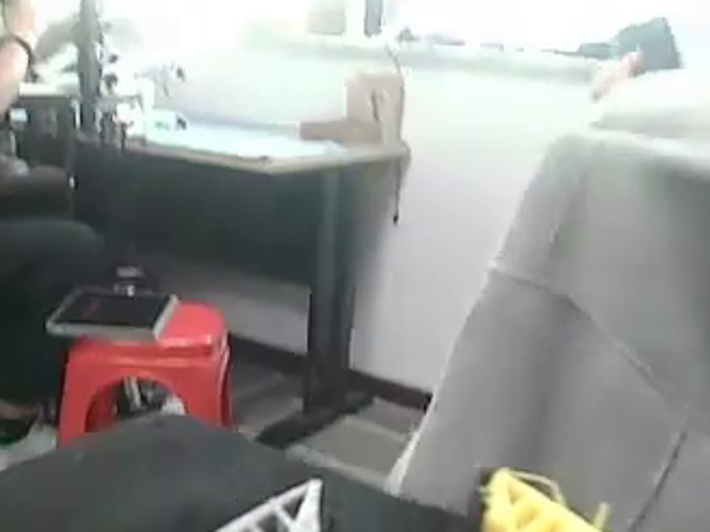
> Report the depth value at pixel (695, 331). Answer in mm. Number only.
558
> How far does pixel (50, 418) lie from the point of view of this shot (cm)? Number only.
175.7
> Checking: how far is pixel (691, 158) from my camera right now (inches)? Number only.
21.7
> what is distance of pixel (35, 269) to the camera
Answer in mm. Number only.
1669
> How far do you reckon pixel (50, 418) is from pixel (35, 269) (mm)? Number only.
277
